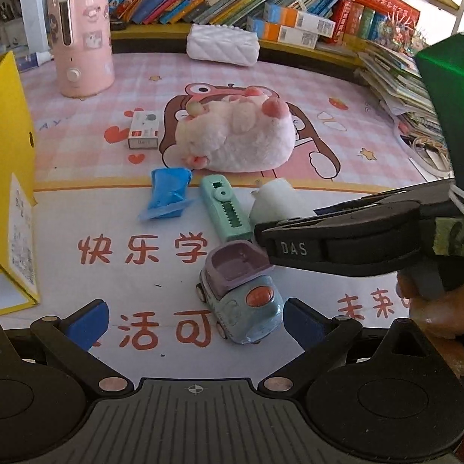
- Suppose a hand passes sideways just in front of the lens, blocking the blue toy car earlier than the pink humidifier. From which side, left or right, did it enter?
- Right.
- If a level laser beam moves downward across the image from its top, which of the white quilted pouch or the blue toy car does it cross first?
- The white quilted pouch.
- Placing cropped thumbnails of the pink humidifier and the blue toy car side by side in their original left-to-right order, which would be at the right end, the pink humidifier or the blue toy car?
- The blue toy car.
- Is the claim 'the pink humidifier is nearer the camera than the white quilted pouch' false?
- No.
